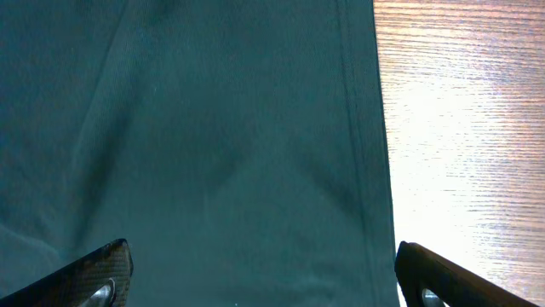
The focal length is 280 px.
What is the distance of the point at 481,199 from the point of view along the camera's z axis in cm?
19.5

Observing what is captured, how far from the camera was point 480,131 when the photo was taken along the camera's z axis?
0.18m

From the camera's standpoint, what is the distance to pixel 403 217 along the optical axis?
20.2 centimetres

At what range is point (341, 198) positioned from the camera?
199 millimetres

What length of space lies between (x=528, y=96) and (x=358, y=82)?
0.351ft

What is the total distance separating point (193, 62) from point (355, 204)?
0.482ft

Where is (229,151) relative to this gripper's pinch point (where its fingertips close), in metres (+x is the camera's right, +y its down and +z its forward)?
(-0.028, -0.036, 0.096)

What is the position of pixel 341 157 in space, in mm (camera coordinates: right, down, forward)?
(49, 3, 189)

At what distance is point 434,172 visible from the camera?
0.622 ft

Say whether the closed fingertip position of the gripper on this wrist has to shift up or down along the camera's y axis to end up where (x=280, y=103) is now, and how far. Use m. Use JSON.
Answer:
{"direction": "up", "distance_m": 0.066}

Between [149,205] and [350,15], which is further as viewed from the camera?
[149,205]

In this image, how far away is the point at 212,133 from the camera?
0.19m

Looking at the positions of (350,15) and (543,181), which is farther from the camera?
(543,181)

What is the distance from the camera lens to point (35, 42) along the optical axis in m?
0.17

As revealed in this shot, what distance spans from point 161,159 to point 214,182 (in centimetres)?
4.0

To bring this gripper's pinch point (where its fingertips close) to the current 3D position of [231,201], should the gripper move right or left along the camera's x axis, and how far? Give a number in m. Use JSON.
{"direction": "left", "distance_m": 0.028}

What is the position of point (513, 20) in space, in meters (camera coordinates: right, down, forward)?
(0.141, -0.076, 0.158)

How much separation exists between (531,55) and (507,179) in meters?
0.08

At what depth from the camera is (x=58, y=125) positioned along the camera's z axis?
7.49 inches

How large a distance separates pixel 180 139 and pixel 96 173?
0.234 feet

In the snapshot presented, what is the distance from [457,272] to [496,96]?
0.15 meters

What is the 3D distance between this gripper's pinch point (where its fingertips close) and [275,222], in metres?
0.11

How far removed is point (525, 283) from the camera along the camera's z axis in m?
0.22

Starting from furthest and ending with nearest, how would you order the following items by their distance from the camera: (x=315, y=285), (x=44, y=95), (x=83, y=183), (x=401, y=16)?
(x=315, y=285)
(x=83, y=183)
(x=44, y=95)
(x=401, y=16)

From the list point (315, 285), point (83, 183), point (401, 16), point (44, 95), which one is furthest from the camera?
point (315, 285)

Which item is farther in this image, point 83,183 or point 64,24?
point 83,183

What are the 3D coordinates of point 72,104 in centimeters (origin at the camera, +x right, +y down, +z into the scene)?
(-13.3, -3.2, 18.5)
